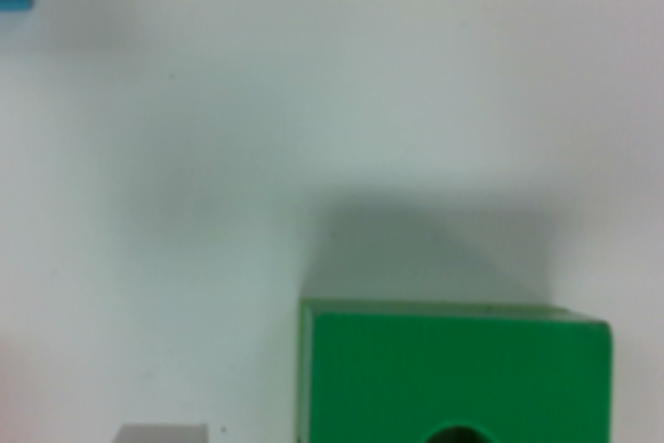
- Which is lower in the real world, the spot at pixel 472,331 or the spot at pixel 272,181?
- It's the spot at pixel 272,181.
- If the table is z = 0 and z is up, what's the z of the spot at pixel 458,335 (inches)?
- It's 1.2 inches up.
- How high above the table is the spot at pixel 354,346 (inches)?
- It's 1.2 inches up.
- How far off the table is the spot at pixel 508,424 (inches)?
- Its height is 1.2 inches.
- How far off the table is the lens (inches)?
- It's 7.2 inches up.
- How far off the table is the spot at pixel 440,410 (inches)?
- Its height is 1.2 inches.
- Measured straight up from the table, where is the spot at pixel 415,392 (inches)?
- It's 1.2 inches up.
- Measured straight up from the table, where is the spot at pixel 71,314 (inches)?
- It's 0.0 inches up.
